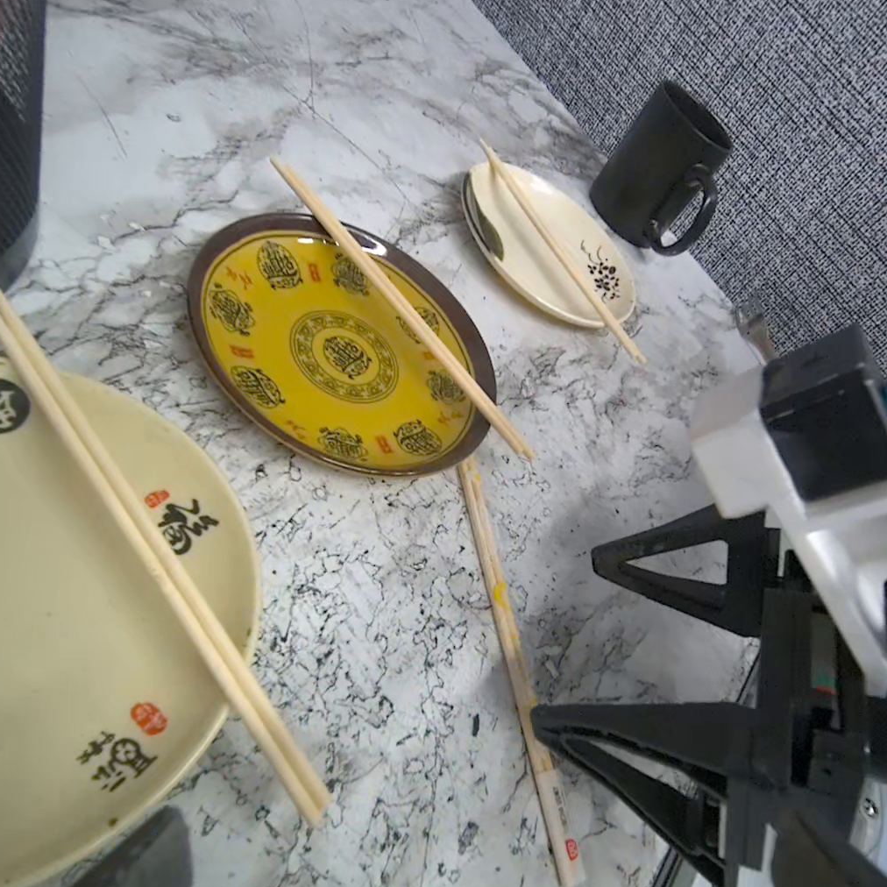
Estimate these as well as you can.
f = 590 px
how much up/down does the arm need to go, in the gripper frame, to face the yellow plate near (315, 358) straight on
Round it. Say it as you would aloud.
two centimetres up
Left or right: where is the yellow plate near (315, 358) relative to the jaws?
left
remaining end effector advance to the yellow plate near (315, 358)? Round it. Say it as you would aloud.
twenty-one centimetres
